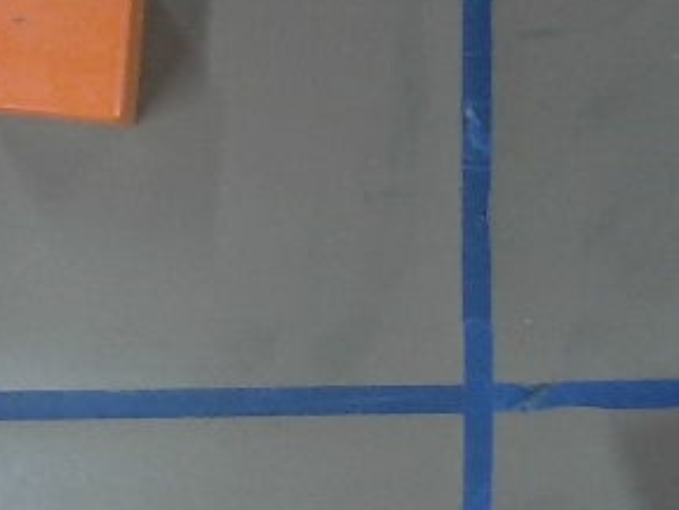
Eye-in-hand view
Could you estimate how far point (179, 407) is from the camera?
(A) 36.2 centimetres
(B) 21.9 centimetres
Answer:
(A)
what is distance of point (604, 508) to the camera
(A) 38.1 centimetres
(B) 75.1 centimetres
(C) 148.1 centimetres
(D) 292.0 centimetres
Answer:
(A)
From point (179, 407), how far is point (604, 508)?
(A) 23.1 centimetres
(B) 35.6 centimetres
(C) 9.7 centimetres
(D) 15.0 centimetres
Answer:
(D)
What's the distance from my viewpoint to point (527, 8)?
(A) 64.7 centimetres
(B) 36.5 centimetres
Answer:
(B)
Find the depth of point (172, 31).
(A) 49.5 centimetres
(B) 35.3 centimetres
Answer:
(B)
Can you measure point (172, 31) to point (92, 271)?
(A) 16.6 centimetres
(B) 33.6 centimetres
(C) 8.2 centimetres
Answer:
(C)
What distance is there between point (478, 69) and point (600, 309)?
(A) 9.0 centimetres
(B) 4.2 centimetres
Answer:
(A)
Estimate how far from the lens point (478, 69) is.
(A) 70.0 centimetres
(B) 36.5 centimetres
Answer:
(B)
